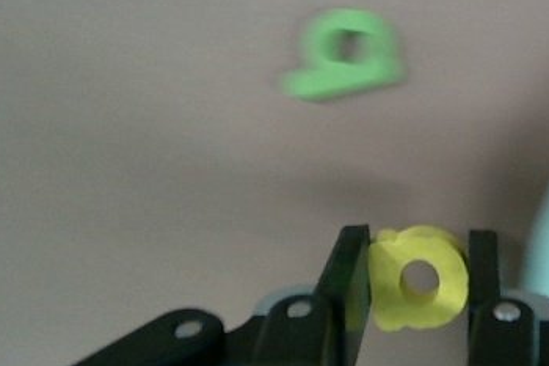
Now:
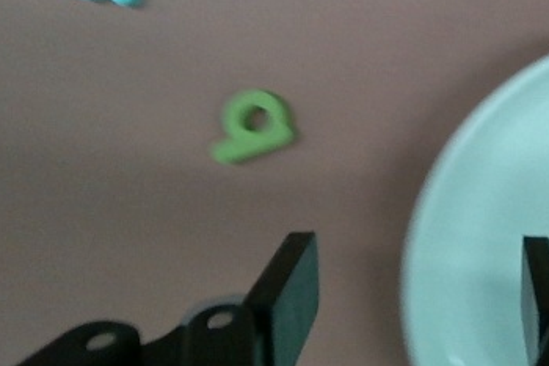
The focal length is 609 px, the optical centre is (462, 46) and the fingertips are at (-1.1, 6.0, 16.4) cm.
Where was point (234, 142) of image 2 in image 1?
[318, 75]
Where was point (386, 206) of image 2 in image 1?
[510, 179]
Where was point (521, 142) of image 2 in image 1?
out of view
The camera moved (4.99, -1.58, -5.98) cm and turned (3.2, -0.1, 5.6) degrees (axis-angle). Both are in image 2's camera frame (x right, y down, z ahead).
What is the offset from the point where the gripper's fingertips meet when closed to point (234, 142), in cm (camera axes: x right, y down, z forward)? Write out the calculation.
In image 1: (318, 75)
Lens distortion: small
Without the rotation = (318, 75) rotated by (-3.2, 0.1, -5.6) degrees = (324, 123)
Disparity in x = 324 - 234 = 90 px
Pixels from centre = 324 - 462 = -138 px
Depth = (focal length * move right - pixels from centre * move ahead) / disparity = (609 * 4.99 - (-138) * (-5.98)) / 90 = (3038.91 - 825.24) / 90 = 2213.67 / 90 = 24.6 cm
Right of the camera = (x - centre x) * depth / focal length = (234 - 462) * 24.6 / 609 = -9.2 cm
Down from the camera = (y - centre y) * depth / focal length = (142 - 46) * 24.6 / 609 = 3.9 cm
From the fingertips = (right, down, depth) - fingertips = (-9.2, 3.9, 24.6) - (-1.1, 6.0, 16.4) = (-8.1, -2.1, 8.2) cm
Is that point where the fingertips would close? no
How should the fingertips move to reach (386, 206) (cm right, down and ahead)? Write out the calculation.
In image 1: (510, 179)
Lens distortion: small
Without the rotation = (510, 179) rotated by (-3.2, 0.1, -5.6) degrees = (526, 210)
Disparity in x = 526 - 386 = 140 px
Pixels from centre = 526 - 462 = 64 px
Depth = (focal length * move right - pixels from centre * move ahead) / disparity = (609 * 4.99 - 64 * (-5.98)) / 140 = (3038.91 - (-382.72)) / 140 = 3421.63 / 140 = 24.4 cm
Right of the camera = (x - centre x) * depth / focal length = (386 - 462) * 24.4 / 609 = -3.0 cm
Down from the camera = (y - centre y) * depth / focal length = (206 - 46) * 24.4 / 609 = 6.4 cm
From the fingertips = (right, down, depth) - fingertips = (-3.0, 6.4, 24.4) - (-1.1, 6.0, 16.4) = (-1.9, 0.4, 8.0) cm
Is that point where the fingertips would close? no
